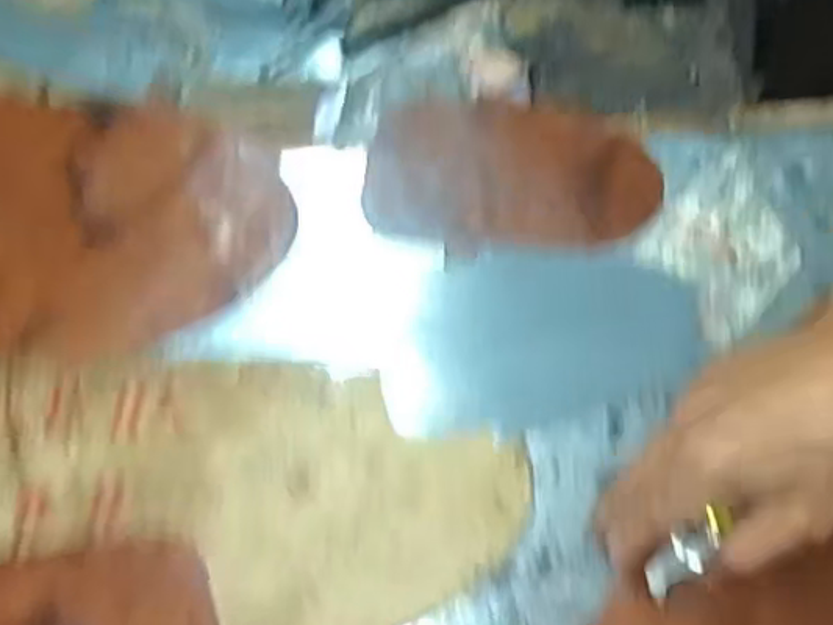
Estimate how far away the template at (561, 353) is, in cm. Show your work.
Edge pixels: (378, 373), (700, 316)
Physical size ≈ 17.3 cm
Size in the image = √((700 - 378)² + (373 - 316)²) = 327 px
Focal length ≈ 950 px
Distance = focal length × physical size / size in the image = 950 × 17.3 / 327 = 50.3 cm
